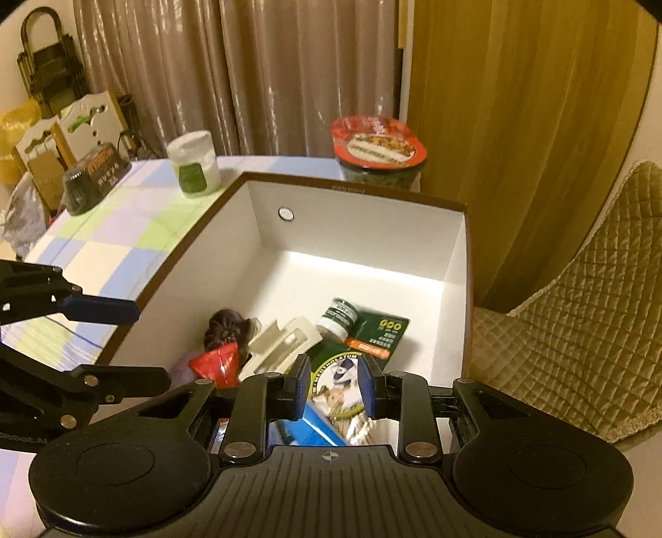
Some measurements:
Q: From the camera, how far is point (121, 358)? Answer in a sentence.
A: The camera is separated from point (121, 358) by 0.195 metres.
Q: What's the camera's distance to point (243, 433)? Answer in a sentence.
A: From where the picture was taken, point (243, 433) is about 0.063 metres away.
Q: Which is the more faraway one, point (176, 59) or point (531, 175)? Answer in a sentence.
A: Between point (531, 175) and point (176, 59), the one that lies farther from the camera is point (176, 59).
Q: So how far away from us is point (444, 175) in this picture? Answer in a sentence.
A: In this image, the depth of point (444, 175) is roughly 0.562 metres.
